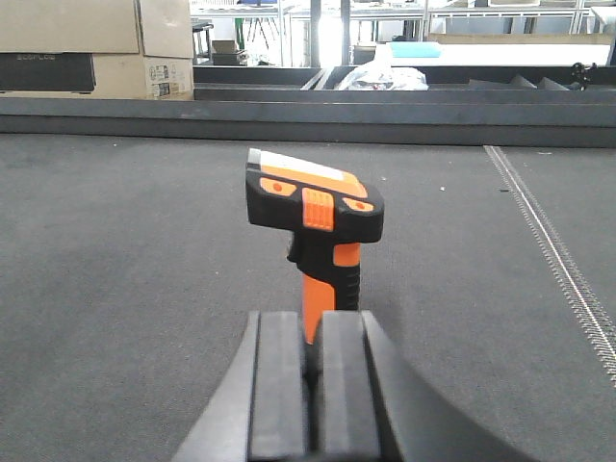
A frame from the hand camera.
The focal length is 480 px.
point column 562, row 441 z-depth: 13 inches
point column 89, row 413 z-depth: 15 inches
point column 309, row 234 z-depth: 13 inches
